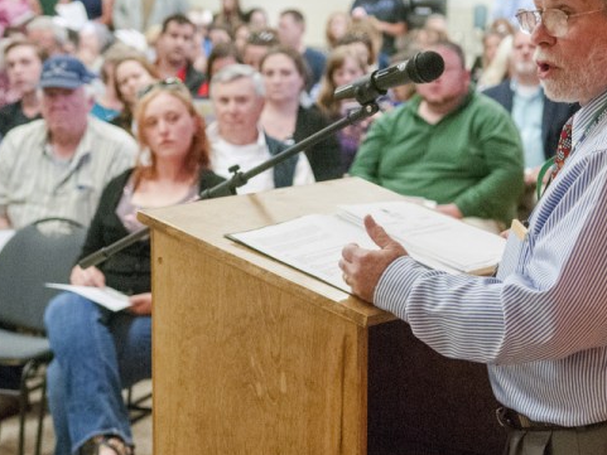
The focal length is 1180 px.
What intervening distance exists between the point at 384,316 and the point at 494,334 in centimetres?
20

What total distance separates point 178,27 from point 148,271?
11.5 feet

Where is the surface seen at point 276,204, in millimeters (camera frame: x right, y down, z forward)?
(-48, -41, 2122)

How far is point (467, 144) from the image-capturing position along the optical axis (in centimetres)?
430

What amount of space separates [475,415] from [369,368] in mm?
227

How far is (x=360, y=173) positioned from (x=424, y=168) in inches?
10.8

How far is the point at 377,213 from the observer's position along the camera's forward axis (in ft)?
6.67

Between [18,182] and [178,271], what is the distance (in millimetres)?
2250

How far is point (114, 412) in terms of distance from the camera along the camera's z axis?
116 inches

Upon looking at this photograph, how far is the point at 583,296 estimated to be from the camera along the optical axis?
145 cm

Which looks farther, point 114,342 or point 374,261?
point 114,342

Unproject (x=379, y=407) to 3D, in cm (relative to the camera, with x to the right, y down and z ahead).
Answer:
(15, 35, 230)

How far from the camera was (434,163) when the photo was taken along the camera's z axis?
4.36 m

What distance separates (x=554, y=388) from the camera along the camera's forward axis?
1576 mm

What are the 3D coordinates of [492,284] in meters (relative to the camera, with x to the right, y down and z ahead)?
(0.25, 0.07, 1.55)

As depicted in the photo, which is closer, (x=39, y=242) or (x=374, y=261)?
(x=374, y=261)

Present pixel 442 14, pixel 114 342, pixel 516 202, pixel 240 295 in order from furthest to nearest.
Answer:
1. pixel 442 14
2. pixel 516 202
3. pixel 114 342
4. pixel 240 295

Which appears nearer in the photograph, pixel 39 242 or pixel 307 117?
pixel 39 242

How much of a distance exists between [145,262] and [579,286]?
1992mm

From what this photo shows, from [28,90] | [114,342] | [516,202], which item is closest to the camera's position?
[114,342]

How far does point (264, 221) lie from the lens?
6.59 ft

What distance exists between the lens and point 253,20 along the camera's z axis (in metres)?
9.99

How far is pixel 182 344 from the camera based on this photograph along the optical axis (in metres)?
2.00
